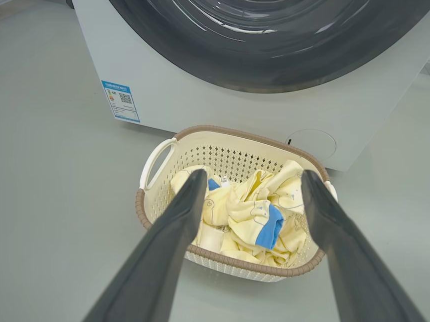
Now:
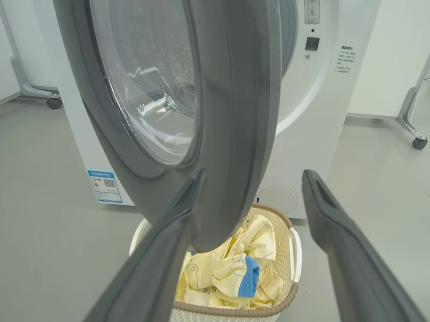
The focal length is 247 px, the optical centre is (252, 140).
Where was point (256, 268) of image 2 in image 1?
[279, 220]
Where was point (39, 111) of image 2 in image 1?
[57, 10]
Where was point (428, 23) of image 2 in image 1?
out of view
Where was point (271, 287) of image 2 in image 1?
[291, 238]
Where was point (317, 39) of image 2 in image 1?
out of view
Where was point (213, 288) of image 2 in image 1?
[229, 229]
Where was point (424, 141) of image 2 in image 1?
out of view
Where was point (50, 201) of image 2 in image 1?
[67, 110]
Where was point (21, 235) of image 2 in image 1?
[38, 141]
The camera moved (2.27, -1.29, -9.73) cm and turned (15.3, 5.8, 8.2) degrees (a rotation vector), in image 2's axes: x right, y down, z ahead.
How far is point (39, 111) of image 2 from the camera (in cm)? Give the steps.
In image 1: (57, 10)
Lens distortion: too large to triangulate
Depth ~ 111.6 cm
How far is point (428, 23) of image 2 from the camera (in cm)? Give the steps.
In image 1: out of view, so can't triangulate
Depth ~ 101.2 cm
